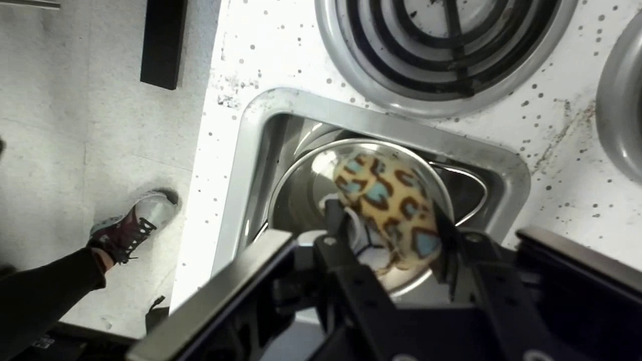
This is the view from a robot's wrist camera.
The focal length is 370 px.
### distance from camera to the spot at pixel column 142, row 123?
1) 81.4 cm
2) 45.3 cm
1

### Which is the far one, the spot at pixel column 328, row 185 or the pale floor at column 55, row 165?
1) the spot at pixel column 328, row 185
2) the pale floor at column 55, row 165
2

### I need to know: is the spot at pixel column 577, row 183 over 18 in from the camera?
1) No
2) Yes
1

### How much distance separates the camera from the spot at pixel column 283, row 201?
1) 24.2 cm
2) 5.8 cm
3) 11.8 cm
1

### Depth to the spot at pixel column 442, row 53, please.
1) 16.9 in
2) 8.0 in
2

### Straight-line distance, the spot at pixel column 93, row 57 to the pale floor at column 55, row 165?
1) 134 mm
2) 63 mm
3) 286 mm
3

